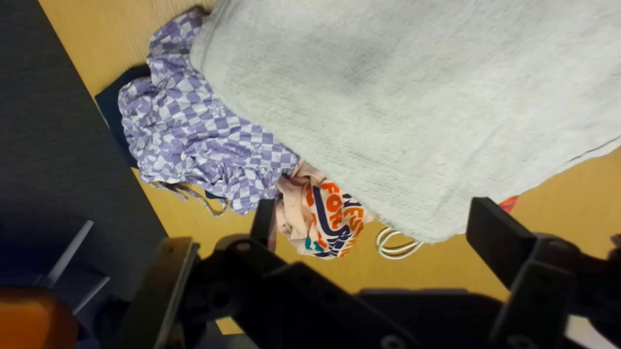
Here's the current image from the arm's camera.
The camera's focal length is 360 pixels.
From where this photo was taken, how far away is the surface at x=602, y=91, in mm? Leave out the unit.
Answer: 320
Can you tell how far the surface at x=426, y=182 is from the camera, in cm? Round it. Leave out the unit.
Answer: 41
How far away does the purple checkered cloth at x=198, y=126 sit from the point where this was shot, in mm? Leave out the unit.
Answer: 441
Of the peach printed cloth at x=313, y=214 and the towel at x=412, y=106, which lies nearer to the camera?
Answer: towel
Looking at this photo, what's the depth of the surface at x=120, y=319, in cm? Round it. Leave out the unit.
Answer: 211
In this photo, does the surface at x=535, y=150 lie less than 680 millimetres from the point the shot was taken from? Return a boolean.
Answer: true
